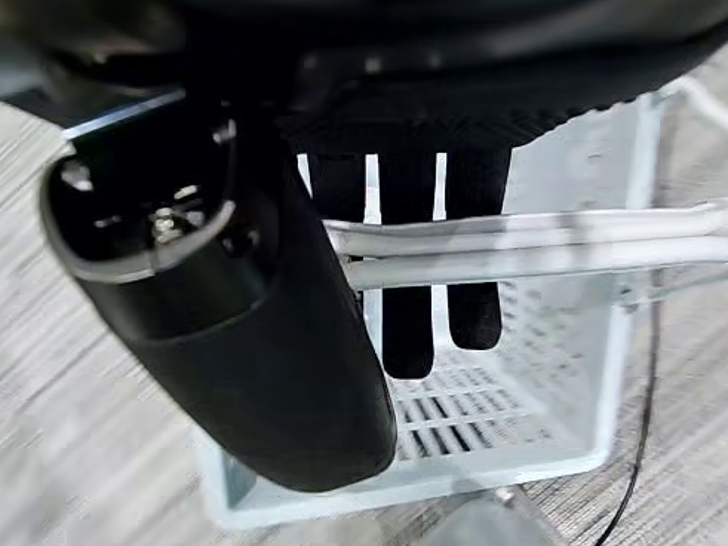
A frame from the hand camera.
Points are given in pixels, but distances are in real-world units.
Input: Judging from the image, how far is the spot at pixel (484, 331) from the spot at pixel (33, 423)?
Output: 88.2 centimetres.
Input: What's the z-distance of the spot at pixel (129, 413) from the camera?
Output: 71.3 centimetres.
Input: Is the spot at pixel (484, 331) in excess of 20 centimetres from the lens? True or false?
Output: False.
